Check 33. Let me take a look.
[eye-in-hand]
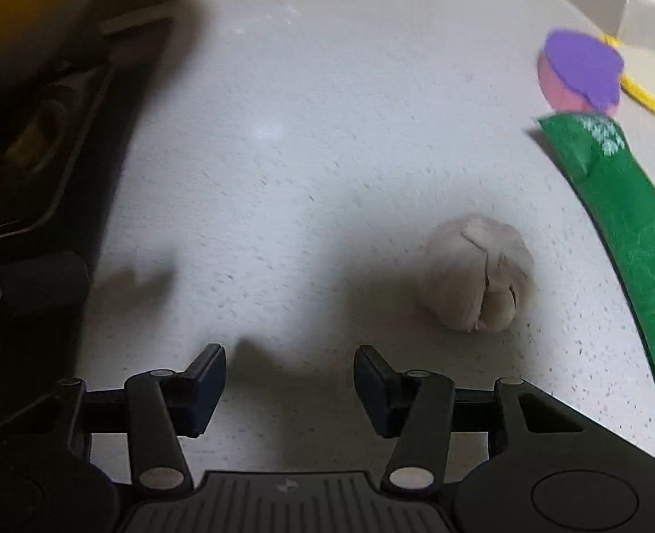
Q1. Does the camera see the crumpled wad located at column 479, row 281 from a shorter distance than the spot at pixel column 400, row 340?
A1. yes

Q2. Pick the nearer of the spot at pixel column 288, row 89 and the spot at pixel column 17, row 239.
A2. the spot at pixel column 17, row 239

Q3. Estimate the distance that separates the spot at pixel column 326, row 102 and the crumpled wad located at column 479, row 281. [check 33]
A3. approx. 0.177 m

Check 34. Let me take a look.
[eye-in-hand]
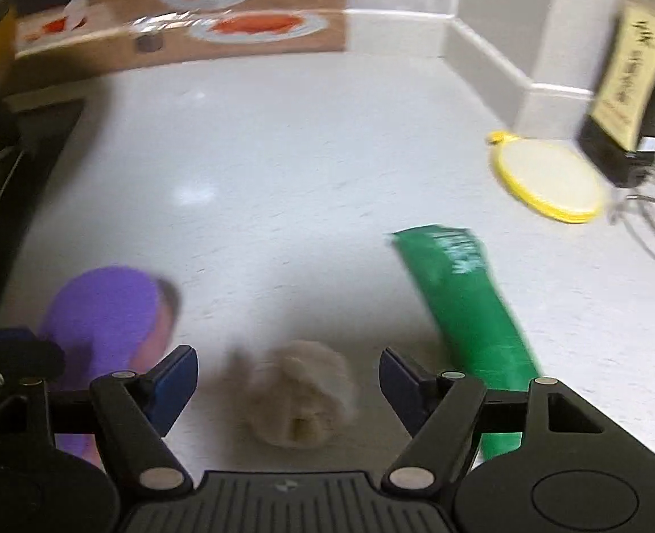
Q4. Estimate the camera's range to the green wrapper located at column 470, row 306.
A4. approx. 0.220 m

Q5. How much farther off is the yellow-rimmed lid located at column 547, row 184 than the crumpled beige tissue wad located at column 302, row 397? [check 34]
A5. approx. 0.146 m

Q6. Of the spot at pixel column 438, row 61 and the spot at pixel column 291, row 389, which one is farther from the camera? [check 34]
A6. the spot at pixel column 438, row 61

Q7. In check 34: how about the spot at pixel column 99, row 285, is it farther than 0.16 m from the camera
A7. yes

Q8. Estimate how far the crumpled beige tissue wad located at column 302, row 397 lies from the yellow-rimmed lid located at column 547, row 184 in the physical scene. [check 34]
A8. approx. 0.279 m

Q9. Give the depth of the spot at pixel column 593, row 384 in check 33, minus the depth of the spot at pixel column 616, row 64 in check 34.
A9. -0.145 m

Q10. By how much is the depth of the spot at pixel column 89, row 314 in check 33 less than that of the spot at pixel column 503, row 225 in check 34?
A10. 0.106 m

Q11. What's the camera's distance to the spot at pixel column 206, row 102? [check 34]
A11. approx. 0.403 m

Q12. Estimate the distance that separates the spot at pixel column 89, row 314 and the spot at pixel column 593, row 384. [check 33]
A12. approx. 0.259 m

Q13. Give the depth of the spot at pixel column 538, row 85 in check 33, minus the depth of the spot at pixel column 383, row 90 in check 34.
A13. -0.160 m

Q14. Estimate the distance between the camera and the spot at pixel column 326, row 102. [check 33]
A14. approx. 0.278 m

